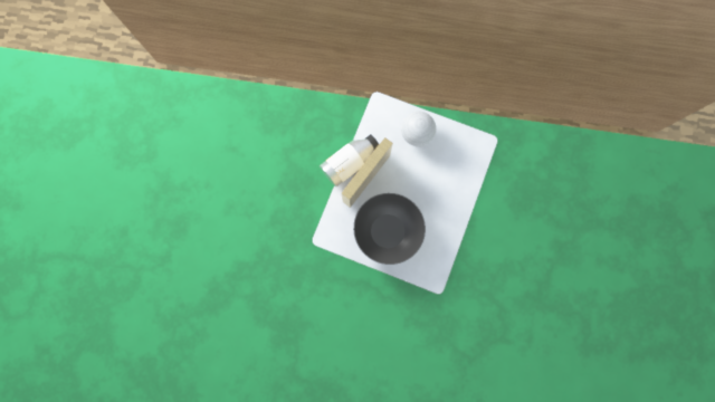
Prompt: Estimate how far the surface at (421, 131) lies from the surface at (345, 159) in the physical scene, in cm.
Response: 14.8

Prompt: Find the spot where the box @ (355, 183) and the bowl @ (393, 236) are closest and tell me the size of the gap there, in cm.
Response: 1.9

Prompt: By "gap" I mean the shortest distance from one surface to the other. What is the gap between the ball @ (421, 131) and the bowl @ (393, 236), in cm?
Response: 10.2

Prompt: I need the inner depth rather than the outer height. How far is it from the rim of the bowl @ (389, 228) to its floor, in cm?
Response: 4.6

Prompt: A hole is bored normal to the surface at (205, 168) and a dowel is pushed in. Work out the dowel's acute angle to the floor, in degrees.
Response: 90

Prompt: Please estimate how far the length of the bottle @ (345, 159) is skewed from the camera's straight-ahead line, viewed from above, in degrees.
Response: 51

